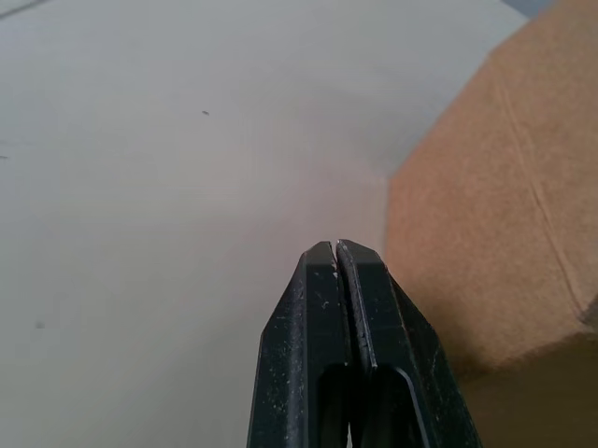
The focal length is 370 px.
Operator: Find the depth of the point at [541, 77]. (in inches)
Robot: About 3.8 inches.
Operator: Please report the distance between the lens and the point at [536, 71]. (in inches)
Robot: About 3.9 inches.
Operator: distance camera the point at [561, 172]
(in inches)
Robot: About 3.1 inches.
